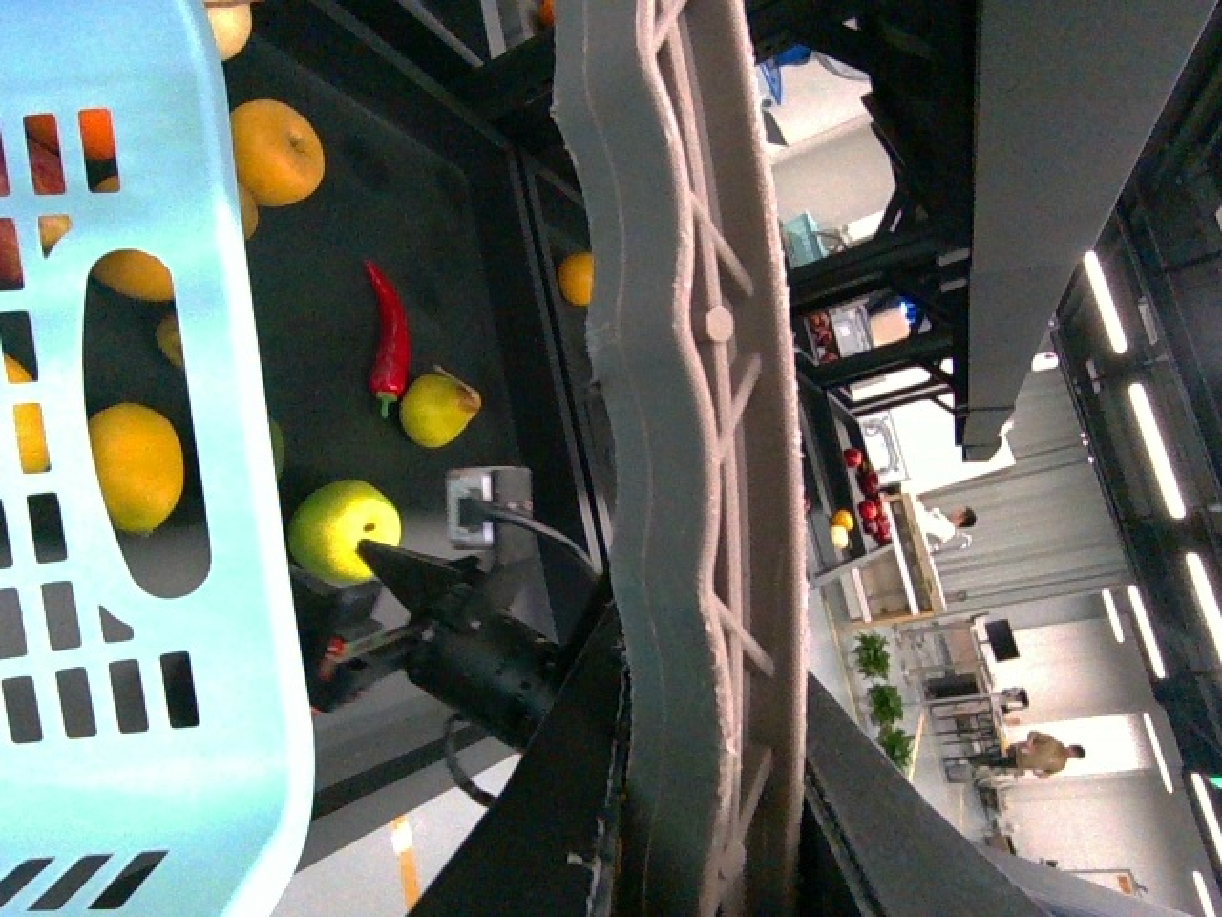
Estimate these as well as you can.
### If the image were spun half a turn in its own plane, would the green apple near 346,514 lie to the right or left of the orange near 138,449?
left

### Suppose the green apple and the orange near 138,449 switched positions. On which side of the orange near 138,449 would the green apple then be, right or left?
left

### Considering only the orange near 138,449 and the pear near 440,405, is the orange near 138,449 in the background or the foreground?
the foreground

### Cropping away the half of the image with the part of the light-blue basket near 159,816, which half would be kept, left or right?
right

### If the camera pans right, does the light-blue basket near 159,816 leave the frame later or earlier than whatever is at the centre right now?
earlier

